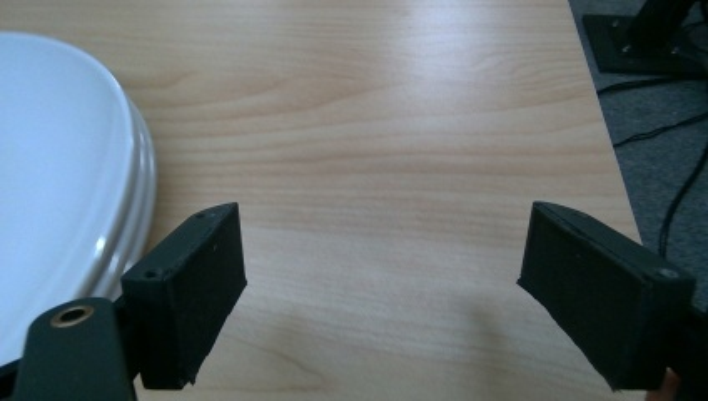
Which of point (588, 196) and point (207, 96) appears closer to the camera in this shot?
point (588, 196)

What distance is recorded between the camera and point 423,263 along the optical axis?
12.7cm

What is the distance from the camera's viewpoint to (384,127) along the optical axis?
0.531 feet

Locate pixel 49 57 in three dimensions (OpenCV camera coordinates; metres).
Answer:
(-0.132, -0.062, 0.157)

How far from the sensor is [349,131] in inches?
6.39

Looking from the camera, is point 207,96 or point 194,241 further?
point 207,96

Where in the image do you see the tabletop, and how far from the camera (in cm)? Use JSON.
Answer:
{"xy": [376, 126], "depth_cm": 16.3}

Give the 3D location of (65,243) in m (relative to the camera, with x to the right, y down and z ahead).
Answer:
(-0.105, 0.016, 0.132)

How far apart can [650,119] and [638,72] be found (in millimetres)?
193

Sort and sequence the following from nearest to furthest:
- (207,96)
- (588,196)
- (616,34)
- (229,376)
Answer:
(229,376), (588,196), (207,96), (616,34)

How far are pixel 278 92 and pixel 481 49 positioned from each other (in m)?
0.107

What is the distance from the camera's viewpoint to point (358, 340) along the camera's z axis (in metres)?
0.114

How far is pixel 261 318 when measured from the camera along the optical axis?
0.120m

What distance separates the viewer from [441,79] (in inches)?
6.97

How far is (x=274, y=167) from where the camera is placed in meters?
0.153

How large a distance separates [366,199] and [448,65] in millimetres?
89

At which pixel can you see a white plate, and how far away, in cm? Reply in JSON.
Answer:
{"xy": [59, 167], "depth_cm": 14.8}

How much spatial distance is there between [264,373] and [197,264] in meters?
0.056

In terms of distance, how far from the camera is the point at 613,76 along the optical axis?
3.872ft
